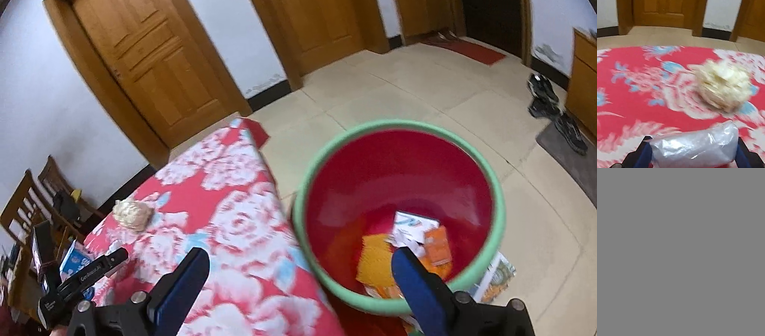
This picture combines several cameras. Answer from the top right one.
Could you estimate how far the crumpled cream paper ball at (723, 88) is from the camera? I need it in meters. approximately 0.153 m
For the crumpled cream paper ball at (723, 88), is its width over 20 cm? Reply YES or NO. NO
